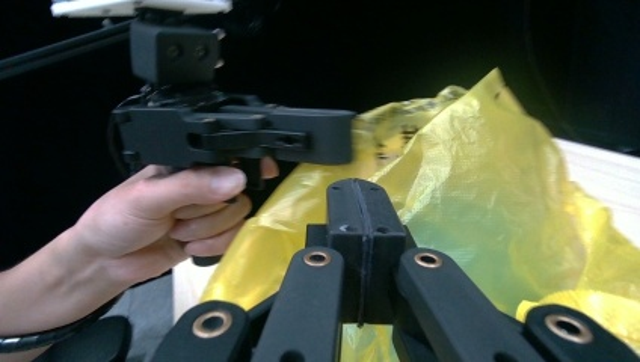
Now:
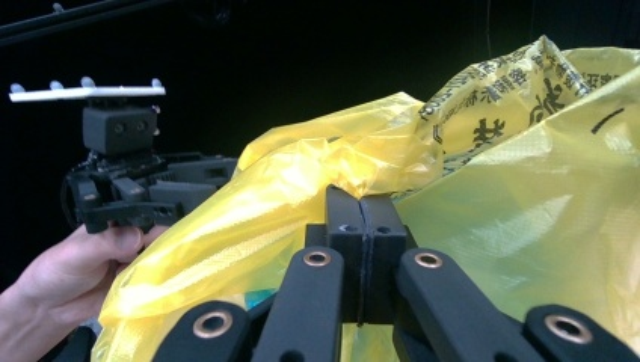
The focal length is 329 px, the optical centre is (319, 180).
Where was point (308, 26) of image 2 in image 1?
[337, 33]
